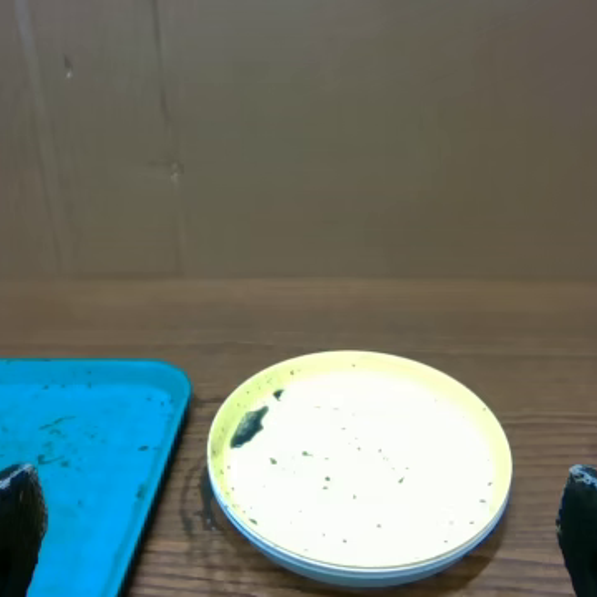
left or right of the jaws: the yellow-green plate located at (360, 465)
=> right
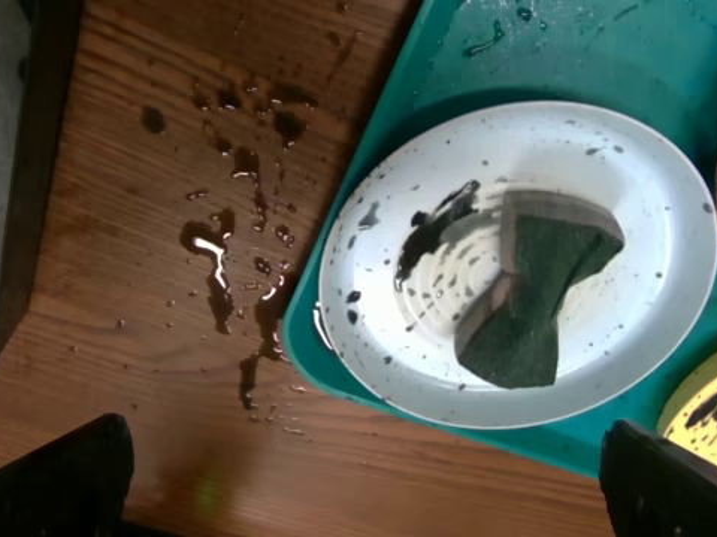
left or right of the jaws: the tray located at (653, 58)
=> right
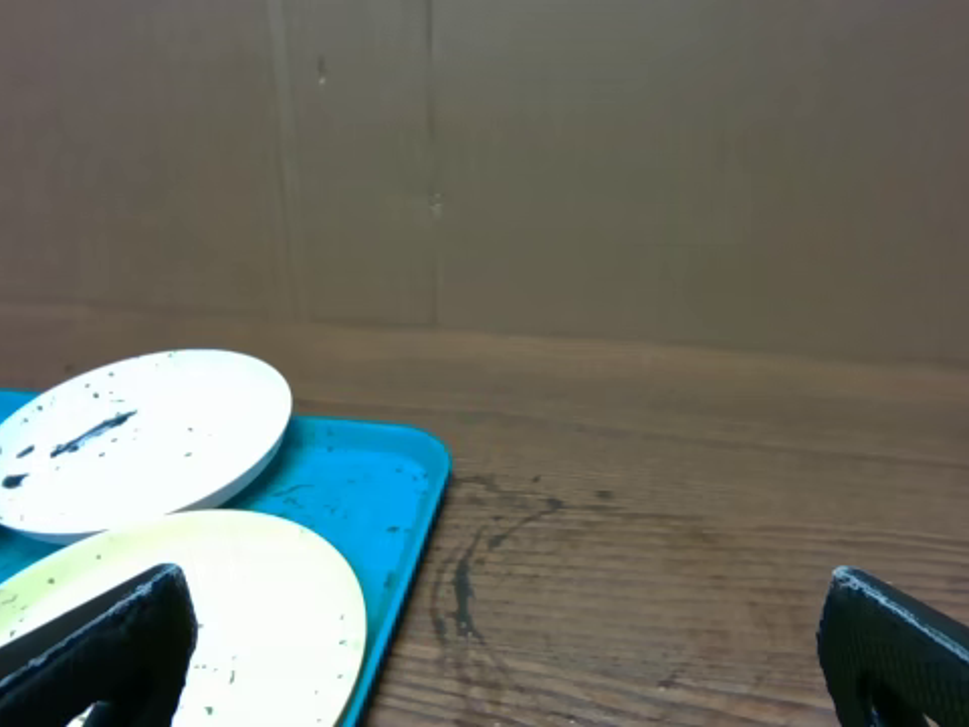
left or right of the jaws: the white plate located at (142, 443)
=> left
